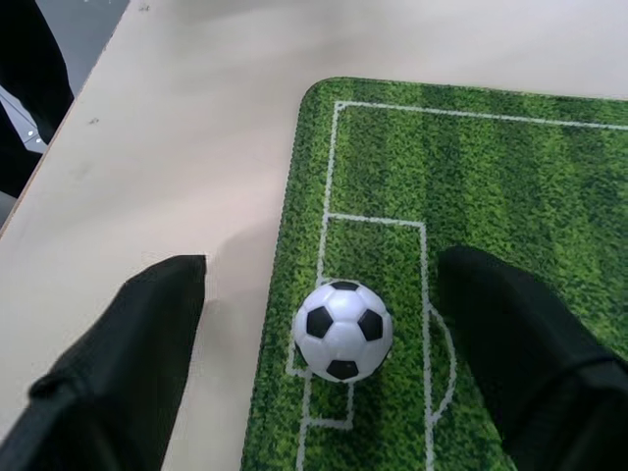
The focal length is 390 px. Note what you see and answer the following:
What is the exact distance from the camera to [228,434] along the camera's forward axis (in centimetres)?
9.1

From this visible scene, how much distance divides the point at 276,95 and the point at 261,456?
0.118 metres

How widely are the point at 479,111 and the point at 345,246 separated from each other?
0.072 m

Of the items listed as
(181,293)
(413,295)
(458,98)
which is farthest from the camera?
(458,98)

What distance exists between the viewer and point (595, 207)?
0.119m

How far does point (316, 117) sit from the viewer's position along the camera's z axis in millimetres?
135

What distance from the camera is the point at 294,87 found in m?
0.148

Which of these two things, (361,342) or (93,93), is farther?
(93,93)

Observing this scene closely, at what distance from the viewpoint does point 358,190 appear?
0.394ft

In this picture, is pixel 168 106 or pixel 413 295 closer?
pixel 413 295

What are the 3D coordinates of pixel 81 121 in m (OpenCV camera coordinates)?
(-0.085, -0.042, 0.144)

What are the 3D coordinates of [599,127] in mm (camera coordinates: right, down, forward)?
(101, -37, 133)

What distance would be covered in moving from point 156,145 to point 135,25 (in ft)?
0.247

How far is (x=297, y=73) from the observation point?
0.152m

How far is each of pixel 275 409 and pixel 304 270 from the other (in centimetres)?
3.6

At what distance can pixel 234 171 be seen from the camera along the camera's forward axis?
0.129 meters

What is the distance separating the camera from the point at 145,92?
15.0 cm

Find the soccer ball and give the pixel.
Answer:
(343,331)
